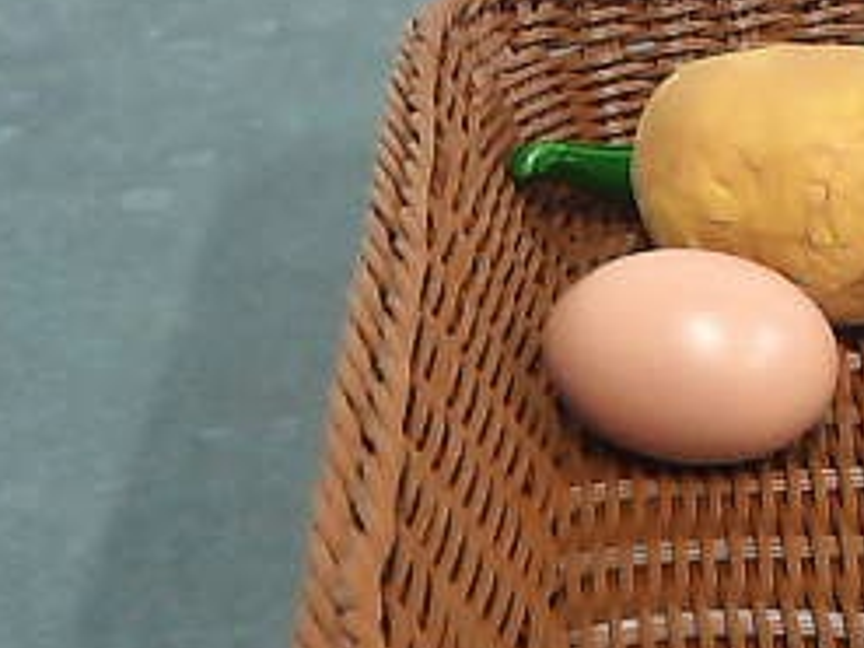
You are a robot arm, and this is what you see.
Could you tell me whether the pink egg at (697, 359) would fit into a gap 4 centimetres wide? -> No
